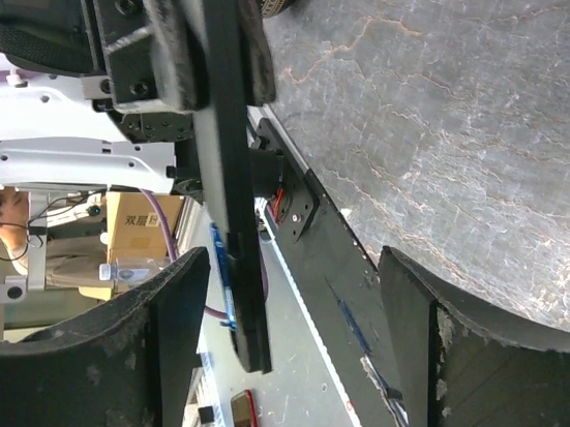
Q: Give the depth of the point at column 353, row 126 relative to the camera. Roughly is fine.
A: Looks like 41 cm.
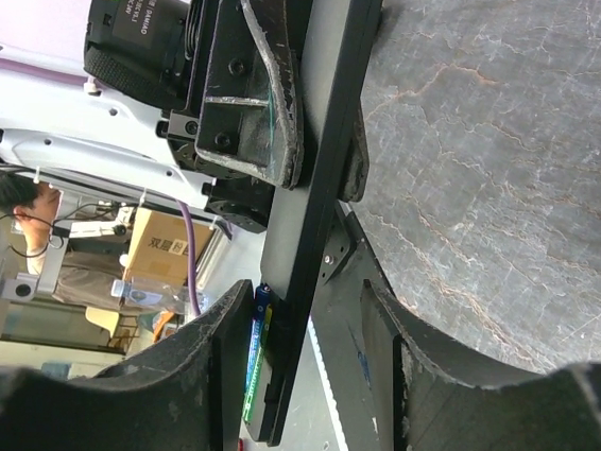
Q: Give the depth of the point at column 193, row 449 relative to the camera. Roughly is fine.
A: Looks like 7 cm.
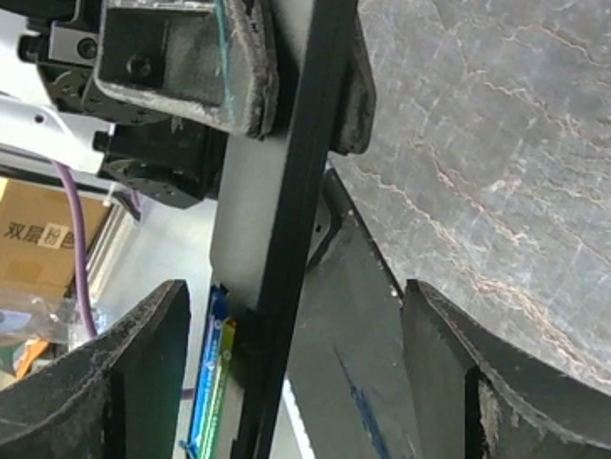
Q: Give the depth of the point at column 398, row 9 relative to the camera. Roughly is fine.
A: Looks like 44 cm.
